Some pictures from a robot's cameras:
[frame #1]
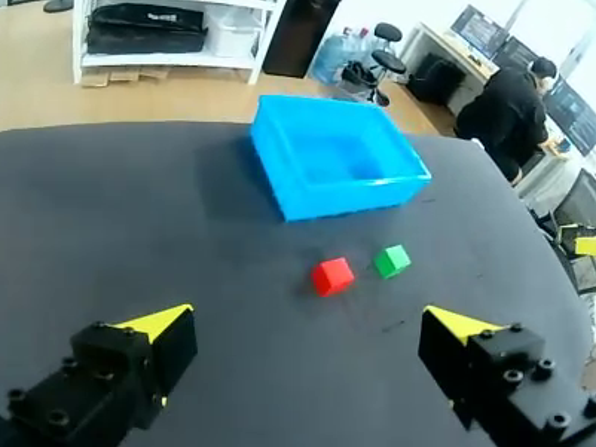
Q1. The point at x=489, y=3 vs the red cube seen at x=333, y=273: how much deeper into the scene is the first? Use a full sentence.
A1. Relative to the red cube seen at x=333, y=273, the point at x=489, y=3 is further back by 175.1 centimetres.

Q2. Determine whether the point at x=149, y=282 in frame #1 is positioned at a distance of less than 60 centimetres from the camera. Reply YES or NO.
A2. YES

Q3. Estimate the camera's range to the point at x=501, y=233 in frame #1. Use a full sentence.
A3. Looking through the camera, the point at x=501, y=233 in frame #1 is about 55.8 centimetres away.

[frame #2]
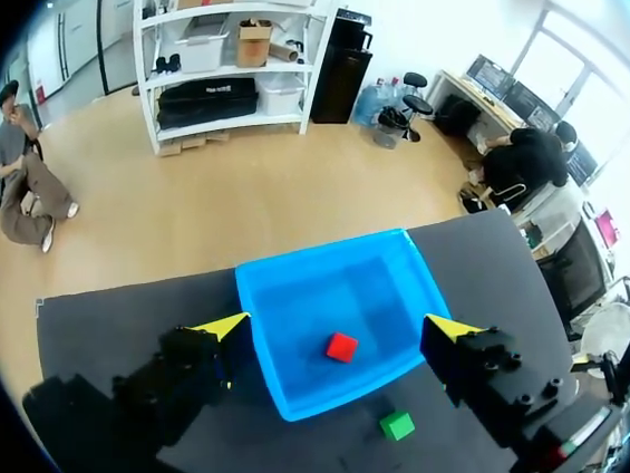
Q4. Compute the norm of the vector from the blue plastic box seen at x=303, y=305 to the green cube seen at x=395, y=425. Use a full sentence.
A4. Between the blue plastic box seen at x=303, y=305 and the green cube seen at x=395, y=425, the distance is 19.9 centimetres.

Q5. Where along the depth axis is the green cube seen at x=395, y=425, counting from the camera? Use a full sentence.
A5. Relative to the camera, the green cube seen at x=395, y=425 sits at a depth of 20.3 centimetres.

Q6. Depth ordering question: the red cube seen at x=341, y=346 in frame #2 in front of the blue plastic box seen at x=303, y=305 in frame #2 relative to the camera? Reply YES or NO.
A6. YES

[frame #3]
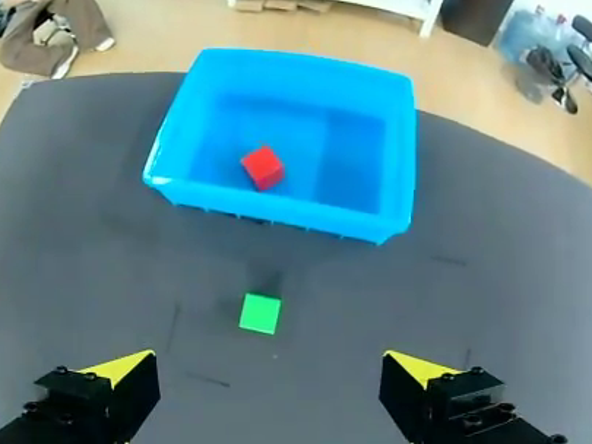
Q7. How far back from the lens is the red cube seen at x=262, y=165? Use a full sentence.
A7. From the look of it, the red cube seen at x=262, y=165 is 28.8 centimetres from the camera.

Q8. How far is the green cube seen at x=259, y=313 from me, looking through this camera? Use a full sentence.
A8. The estimated depth of the green cube seen at x=259, y=313 from the camera is 25.1 centimetres.

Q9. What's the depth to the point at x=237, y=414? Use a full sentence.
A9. The depth of the point at x=237, y=414 is 24.7 centimetres.

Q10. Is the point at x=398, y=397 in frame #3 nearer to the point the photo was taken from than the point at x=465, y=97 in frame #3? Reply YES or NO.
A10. YES

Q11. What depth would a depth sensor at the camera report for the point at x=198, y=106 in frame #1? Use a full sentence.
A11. The point at x=198, y=106 in frame #1 sits 154.5 centimetres from the camera.

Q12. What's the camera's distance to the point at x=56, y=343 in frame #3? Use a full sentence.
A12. The camera sees the point at x=56, y=343 in frame #3 at a depth of 25.6 centimetres.

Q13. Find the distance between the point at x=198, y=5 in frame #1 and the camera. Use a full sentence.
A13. Looking through the camera, the point at x=198, y=5 in frame #1 is about 152.5 centimetres away.

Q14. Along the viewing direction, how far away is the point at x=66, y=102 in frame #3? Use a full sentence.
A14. The depth at the point at x=66, y=102 in frame #3 is 36.2 centimetres.

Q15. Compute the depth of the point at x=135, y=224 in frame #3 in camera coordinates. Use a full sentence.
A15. The depth at the point at x=135, y=224 in frame #3 is 30.3 centimetres.

